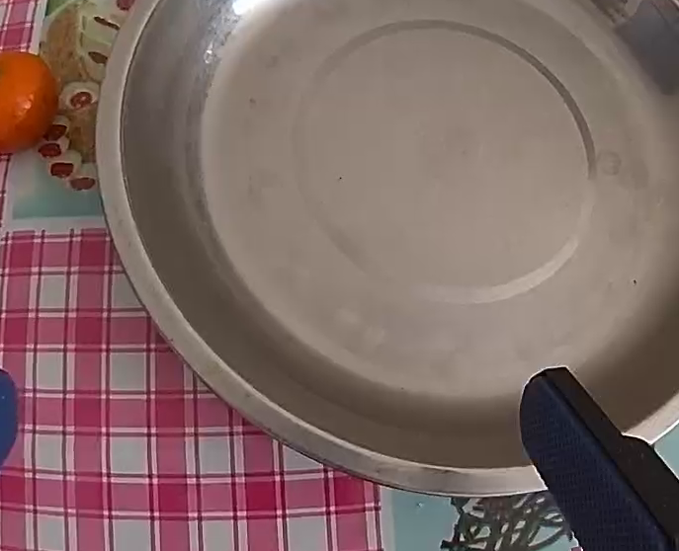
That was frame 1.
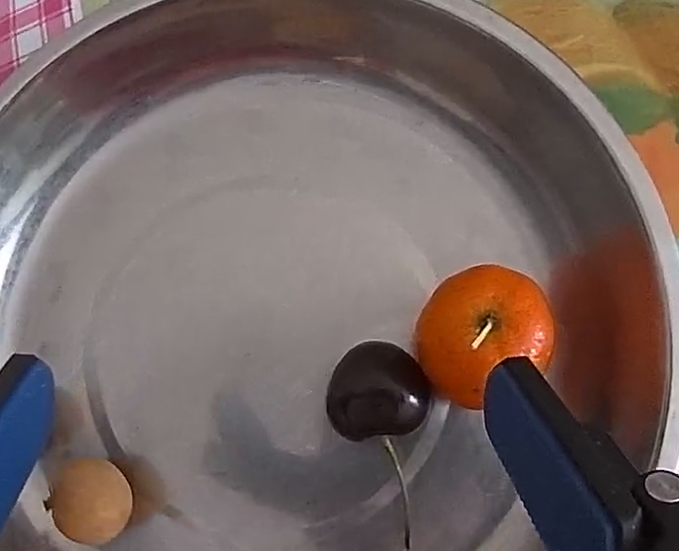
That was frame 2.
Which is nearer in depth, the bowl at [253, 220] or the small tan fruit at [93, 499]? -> the small tan fruit
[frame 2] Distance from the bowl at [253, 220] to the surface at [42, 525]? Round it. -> 12 cm
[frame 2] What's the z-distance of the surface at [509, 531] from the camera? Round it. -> 16 cm
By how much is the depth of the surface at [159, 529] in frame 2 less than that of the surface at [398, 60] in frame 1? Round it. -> 5 cm
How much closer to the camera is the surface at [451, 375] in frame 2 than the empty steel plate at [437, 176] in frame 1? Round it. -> 6 cm
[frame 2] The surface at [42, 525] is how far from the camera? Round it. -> 17 cm
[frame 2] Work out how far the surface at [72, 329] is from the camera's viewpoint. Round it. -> 19 cm
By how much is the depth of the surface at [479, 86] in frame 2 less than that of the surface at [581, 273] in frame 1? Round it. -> 3 cm
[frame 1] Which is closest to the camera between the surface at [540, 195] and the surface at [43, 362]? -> the surface at [43, 362]
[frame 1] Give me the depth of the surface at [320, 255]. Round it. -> 20 cm
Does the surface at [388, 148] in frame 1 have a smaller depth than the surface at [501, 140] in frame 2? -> no
